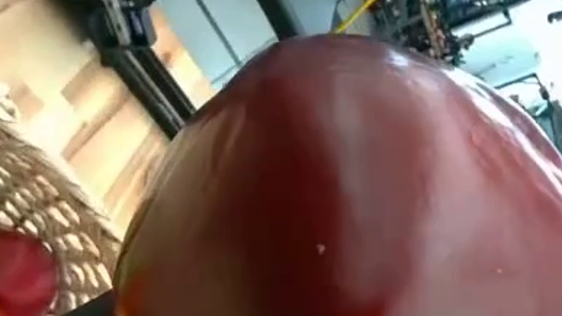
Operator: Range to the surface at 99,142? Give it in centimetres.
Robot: 56.3 centimetres
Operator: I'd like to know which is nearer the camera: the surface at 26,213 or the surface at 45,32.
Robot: the surface at 26,213
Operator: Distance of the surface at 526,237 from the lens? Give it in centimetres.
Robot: 6.0 centimetres
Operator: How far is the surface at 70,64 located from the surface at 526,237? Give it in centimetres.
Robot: 58.6 centimetres
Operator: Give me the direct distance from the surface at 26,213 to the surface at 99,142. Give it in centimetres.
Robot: 20.9 centimetres
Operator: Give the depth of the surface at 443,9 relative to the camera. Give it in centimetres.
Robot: 547.1 centimetres
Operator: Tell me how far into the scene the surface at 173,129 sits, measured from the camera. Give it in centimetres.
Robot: 68.0 centimetres
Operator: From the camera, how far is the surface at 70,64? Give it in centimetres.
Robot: 56.3 centimetres
